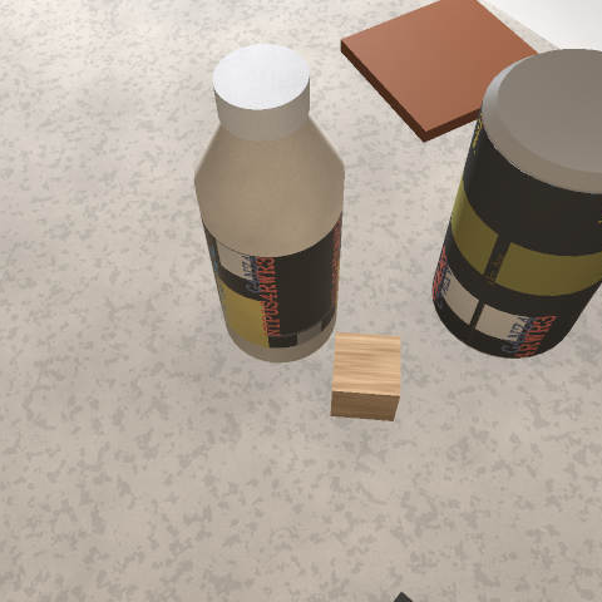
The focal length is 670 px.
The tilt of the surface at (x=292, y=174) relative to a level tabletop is 63 degrees.
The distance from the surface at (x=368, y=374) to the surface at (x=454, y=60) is 23 cm.
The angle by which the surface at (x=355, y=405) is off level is 90 degrees.
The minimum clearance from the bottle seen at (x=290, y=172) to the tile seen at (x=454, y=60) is 11 cm.
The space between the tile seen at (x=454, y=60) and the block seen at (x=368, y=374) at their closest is 14 cm.
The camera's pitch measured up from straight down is 32 degrees.
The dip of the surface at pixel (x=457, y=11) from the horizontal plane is 0 degrees.
